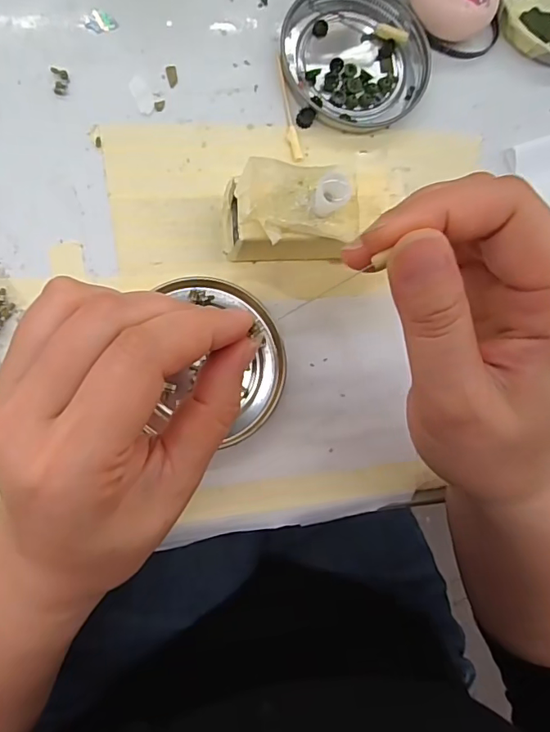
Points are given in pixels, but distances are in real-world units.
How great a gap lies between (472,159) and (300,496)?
20.4 cm

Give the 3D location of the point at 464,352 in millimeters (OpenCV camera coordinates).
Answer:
(57, -4, 156)

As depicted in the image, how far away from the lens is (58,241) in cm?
23.3

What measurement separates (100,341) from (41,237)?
124 mm

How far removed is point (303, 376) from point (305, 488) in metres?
0.057

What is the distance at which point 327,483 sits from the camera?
25.4 cm

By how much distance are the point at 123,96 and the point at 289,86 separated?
0.278 ft

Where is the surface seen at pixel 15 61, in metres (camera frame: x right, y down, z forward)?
(-0.126, -0.147, 0.237)

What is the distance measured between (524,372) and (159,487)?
12.2 cm

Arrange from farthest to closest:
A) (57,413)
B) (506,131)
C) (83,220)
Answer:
(506,131) > (83,220) > (57,413)

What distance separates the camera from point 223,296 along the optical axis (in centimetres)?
24.6

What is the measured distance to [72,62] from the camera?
0.794 feet

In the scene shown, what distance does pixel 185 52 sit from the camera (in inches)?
10.03

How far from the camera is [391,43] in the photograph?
27.3cm

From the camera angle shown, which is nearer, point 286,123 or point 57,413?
point 57,413

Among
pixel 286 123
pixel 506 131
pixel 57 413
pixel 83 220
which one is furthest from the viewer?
pixel 506 131

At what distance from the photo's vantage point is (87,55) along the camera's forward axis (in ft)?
0.800

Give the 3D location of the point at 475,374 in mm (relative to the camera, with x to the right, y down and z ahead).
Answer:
(60, 3, 157)

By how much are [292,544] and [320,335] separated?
0.219 meters

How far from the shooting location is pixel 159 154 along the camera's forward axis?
0.809 feet

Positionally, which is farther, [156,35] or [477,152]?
[477,152]

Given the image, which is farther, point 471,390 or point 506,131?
point 506,131

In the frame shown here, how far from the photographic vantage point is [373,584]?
1.345ft
